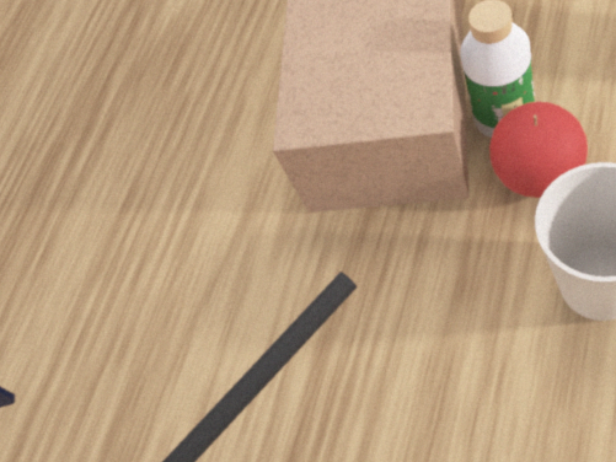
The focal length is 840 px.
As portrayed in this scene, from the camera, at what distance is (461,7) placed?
2.439 feet

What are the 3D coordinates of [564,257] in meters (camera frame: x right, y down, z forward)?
(0.186, 0.019, 0.593)

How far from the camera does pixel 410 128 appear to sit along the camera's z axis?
590mm

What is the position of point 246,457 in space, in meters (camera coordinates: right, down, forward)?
(-0.044, 0.163, 0.610)

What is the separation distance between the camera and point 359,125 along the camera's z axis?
23.76 inches

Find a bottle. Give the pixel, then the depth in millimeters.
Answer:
(496,64), 599 millimeters

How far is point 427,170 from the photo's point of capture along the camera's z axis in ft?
2.048

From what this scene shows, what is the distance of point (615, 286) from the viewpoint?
504 millimetres

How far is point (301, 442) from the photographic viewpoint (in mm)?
603

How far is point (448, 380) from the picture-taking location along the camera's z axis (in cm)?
59.3

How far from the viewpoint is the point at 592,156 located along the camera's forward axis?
643 millimetres

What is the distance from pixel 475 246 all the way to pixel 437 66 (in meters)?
0.139
